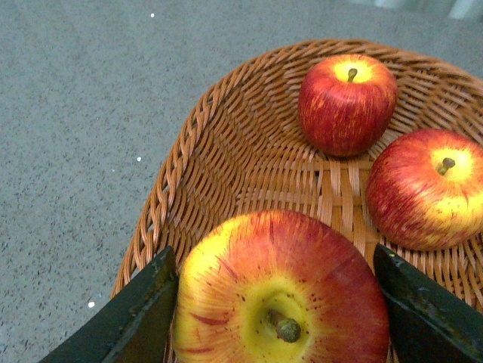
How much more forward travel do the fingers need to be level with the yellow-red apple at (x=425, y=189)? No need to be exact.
About 0.06 m.
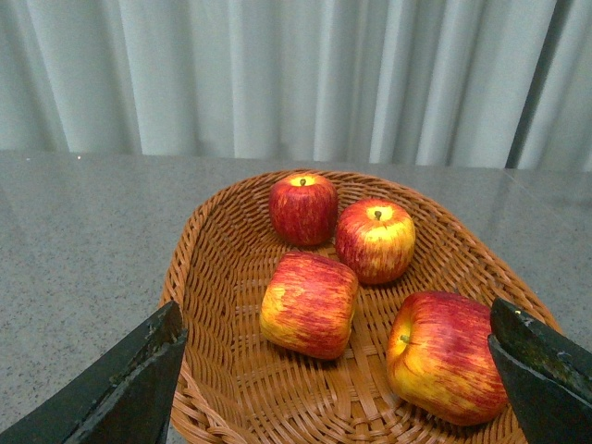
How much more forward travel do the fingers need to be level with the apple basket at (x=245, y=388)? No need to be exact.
About 0.08 m.
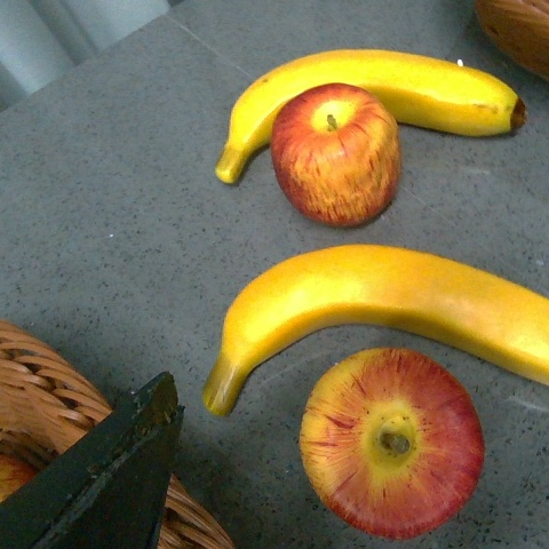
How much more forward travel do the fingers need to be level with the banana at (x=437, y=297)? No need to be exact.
About 0.10 m.
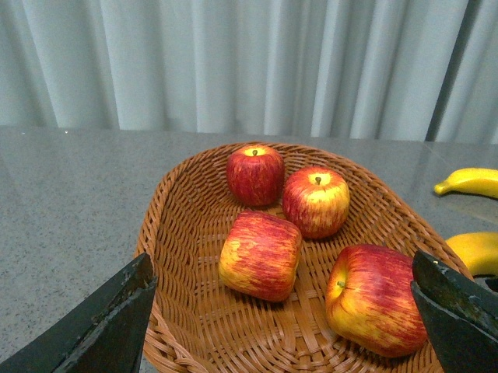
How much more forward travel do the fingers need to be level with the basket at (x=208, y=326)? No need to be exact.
About 0.08 m.
